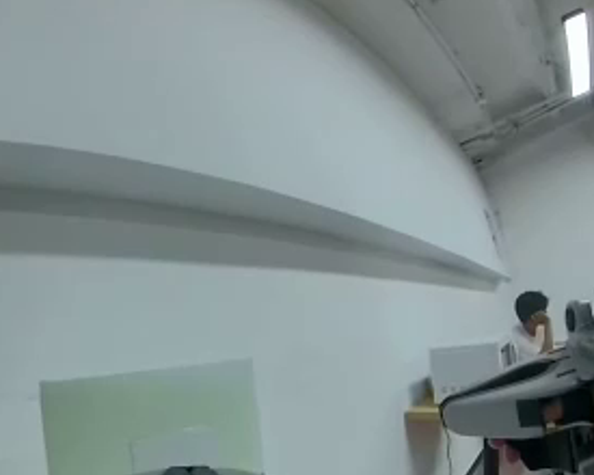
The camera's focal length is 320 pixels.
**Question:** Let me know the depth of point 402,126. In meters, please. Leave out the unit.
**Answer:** 2.30

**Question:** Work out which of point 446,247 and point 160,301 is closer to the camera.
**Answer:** point 160,301

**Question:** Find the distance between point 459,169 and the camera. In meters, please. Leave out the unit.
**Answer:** 3.51

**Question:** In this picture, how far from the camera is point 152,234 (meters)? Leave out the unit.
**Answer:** 0.75

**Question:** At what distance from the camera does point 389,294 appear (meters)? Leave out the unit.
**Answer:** 1.61

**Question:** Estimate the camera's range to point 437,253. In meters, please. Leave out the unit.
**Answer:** 2.09

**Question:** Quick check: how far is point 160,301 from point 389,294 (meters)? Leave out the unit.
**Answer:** 1.20

